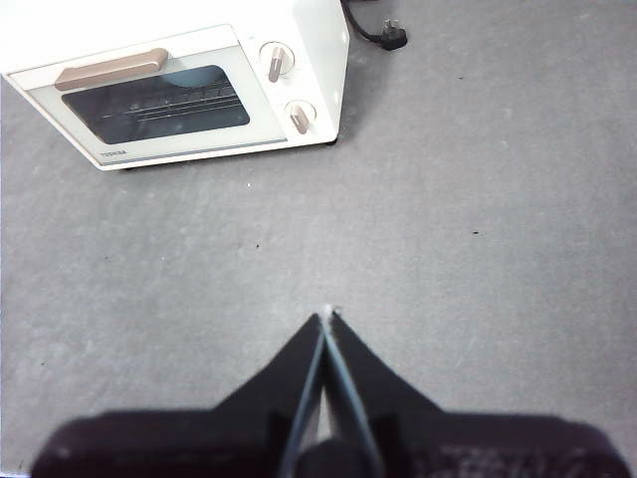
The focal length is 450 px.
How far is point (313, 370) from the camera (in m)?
0.100
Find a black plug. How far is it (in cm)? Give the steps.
Pixel: (394, 35)
Edge pixels: (380, 35), (406, 35)
Apparent span = 406 - 380 = 26 px
Physical span ≈ 3.8 cm
Depth = focal length * physical span / apparent span = 450 * 3.8 / 26 = 65.8 cm
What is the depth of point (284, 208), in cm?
55.6
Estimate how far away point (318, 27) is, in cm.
50.1
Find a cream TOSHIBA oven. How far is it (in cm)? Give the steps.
Pixel: (144, 84)
Edge pixels: (12, 85), (342, 85)
Apparent span = 342 - 12 = 330 px
Physical span ≈ 39.2 cm
Depth = focal length * physical span / apparent span = 450 * 39.2 / 330 = 53.5 cm
